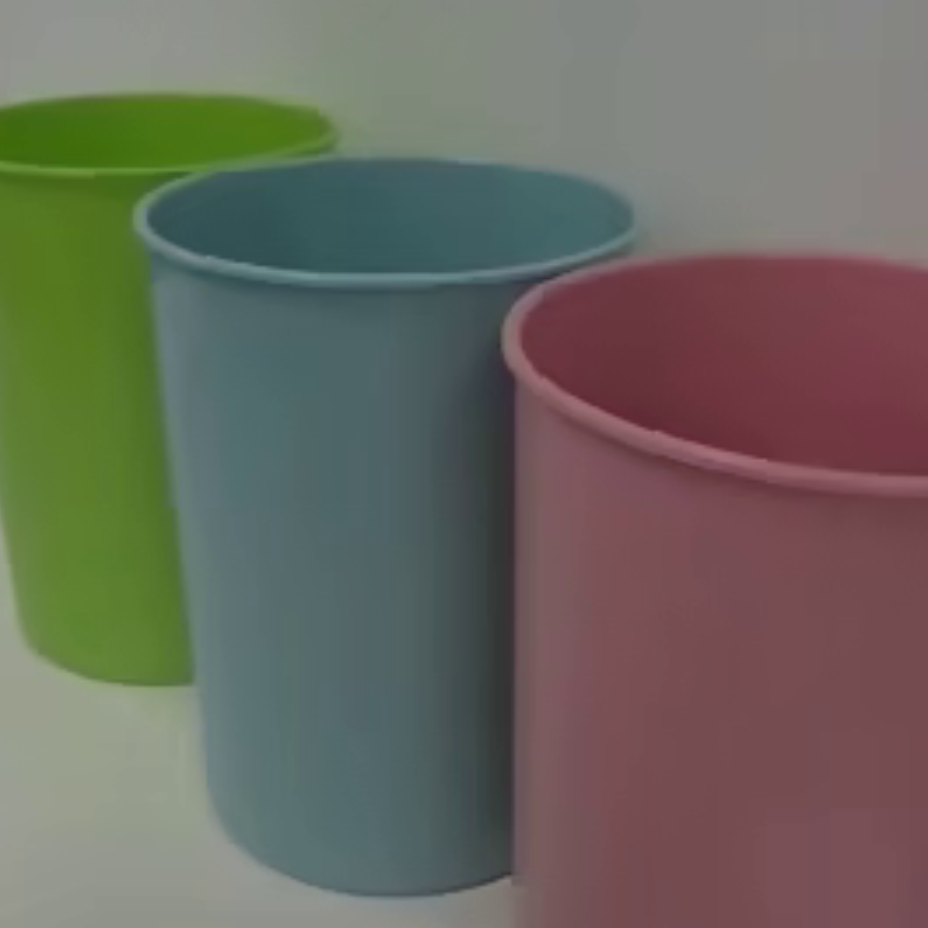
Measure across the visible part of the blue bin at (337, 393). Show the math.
Actual size: about 26.6 cm
Edge pixels: (385, 159), (385, 891)
Size in the image = 891 - 159 = 732 px
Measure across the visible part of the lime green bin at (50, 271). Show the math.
Actual size: about 23.0 cm
Edge pixels: (14, 582), (146, 96)
Size in the image = sqrt((146 - 14)^2 + (582 - 96)^2) = 504 px
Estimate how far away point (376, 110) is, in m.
0.593
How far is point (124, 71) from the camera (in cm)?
73.3
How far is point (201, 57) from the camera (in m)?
0.677
